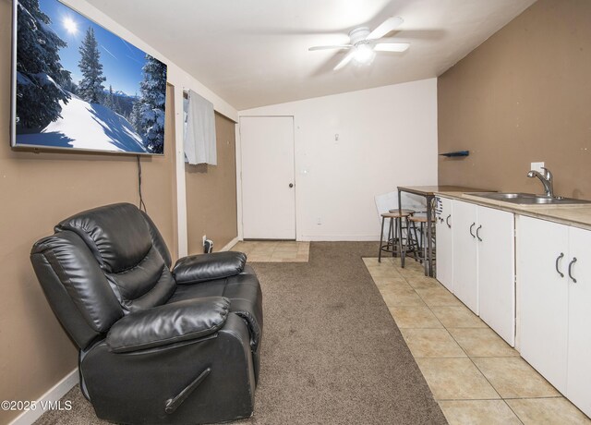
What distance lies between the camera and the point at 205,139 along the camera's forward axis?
3.68 meters

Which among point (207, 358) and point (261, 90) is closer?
point (207, 358)

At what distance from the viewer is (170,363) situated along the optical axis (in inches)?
55.4

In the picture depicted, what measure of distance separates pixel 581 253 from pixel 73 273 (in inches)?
86.5

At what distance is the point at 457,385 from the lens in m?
1.78

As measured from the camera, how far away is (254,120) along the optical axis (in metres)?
5.63

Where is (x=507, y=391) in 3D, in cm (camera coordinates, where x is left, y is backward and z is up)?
(-110, -173, -93)

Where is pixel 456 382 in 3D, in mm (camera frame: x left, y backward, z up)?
(-877, -1803, -927)

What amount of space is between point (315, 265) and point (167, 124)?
7.77ft

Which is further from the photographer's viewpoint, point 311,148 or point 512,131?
point 311,148

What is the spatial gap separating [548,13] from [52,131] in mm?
3524

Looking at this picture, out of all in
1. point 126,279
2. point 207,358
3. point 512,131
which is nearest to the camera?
point 207,358

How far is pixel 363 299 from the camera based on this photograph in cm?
303

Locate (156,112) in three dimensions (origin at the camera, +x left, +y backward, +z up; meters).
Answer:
(1.06, -2.54, 0.77)

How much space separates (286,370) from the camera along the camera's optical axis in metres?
1.96

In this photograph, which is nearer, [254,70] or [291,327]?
[291,327]

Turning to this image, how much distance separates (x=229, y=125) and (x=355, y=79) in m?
2.03

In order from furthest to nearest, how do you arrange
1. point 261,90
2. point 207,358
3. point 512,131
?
point 261,90 → point 512,131 → point 207,358

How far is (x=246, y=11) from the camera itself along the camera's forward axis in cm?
233

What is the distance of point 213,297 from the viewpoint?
4.99ft

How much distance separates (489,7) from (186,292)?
3.36 metres

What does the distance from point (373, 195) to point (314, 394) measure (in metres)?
4.14

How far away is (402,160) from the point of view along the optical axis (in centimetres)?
541
